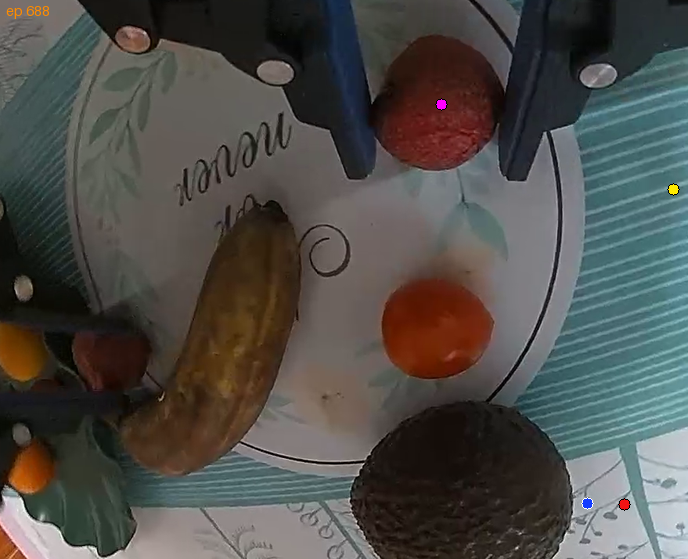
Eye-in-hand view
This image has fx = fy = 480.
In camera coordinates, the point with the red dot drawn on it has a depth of 14.5 cm.
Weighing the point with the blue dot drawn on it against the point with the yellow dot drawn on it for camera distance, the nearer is the point with the yellow dot drawn on it.
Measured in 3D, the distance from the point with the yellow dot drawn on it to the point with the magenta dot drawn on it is 7.1 cm.
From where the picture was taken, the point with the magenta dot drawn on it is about 9.8 cm away.
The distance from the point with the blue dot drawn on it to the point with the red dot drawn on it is 1.5 cm.
